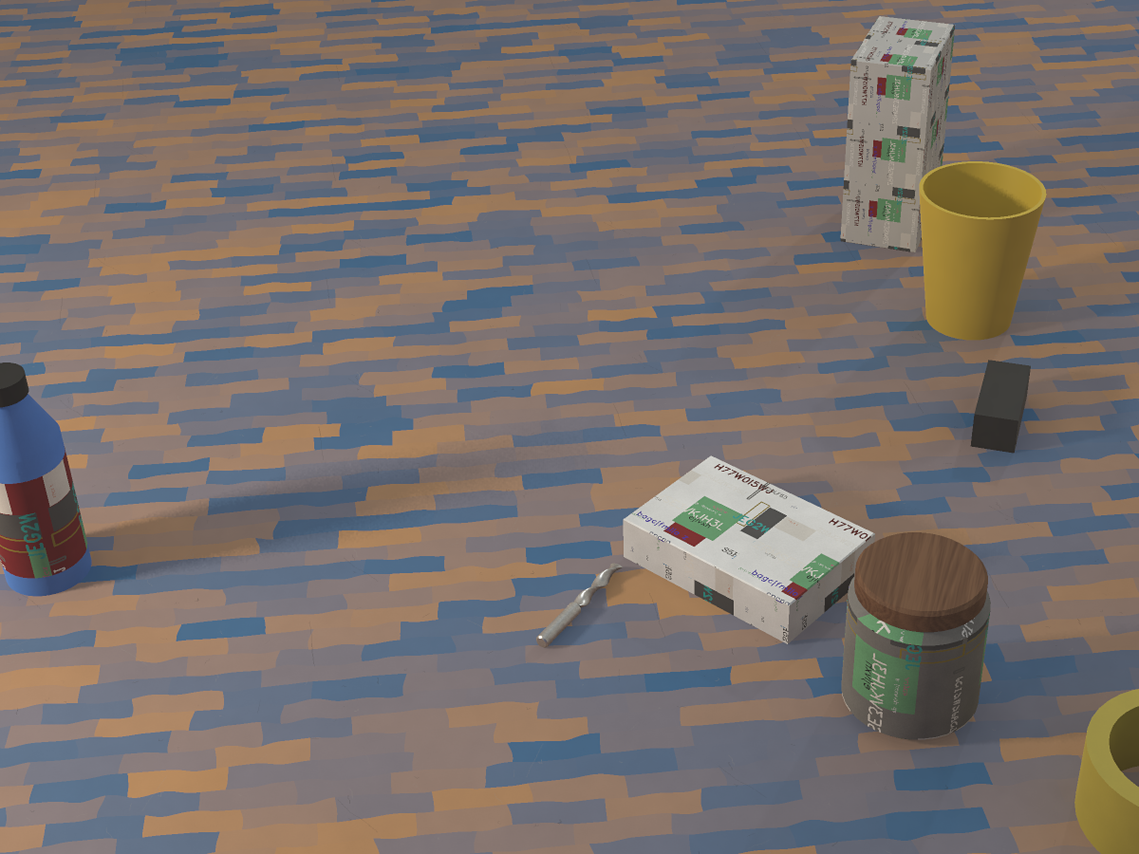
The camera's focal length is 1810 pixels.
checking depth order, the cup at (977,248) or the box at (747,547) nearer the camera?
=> The box
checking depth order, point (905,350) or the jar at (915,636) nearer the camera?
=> The jar at (915,636)
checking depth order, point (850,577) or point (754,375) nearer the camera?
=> Point (850,577)
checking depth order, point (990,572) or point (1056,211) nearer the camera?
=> Point (990,572)
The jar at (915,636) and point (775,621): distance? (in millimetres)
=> 129 mm
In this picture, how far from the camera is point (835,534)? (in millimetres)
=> 1128 mm
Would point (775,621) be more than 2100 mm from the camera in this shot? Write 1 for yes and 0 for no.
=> 0
